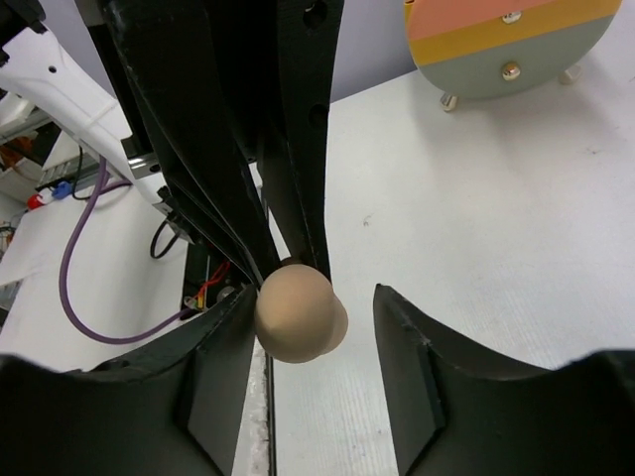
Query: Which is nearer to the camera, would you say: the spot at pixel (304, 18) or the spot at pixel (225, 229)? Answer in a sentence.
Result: The nearer to the camera, of the spot at pixel (304, 18) and the spot at pixel (225, 229), is the spot at pixel (304, 18).
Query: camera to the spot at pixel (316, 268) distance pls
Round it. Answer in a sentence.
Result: The spot at pixel (316, 268) sits 15 cm from the camera.
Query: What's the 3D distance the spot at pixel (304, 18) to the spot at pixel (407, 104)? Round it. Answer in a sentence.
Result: The direct distance between the spot at pixel (304, 18) and the spot at pixel (407, 104) works out to 54 cm.
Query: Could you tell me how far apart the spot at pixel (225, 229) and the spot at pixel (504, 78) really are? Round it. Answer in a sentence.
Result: The direct distance between the spot at pixel (225, 229) and the spot at pixel (504, 78) works out to 48 cm.
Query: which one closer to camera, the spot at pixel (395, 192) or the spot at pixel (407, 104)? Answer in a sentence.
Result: Between the spot at pixel (395, 192) and the spot at pixel (407, 104), the one that comes first in depth is the spot at pixel (395, 192).
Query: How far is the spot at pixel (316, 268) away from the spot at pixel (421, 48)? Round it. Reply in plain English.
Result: Straight-line distance, the spot at pixel (316, 268) to the spot at pixel (421, 48): 42 cm.
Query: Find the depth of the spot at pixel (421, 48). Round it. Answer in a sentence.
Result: The spot at pixel (421, 48) appears at a camera distance of 47 cm.
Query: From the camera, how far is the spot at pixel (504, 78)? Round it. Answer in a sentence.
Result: Seen from the camera, the spot at pixel (504, 78) lies at a depth of 50 cm.
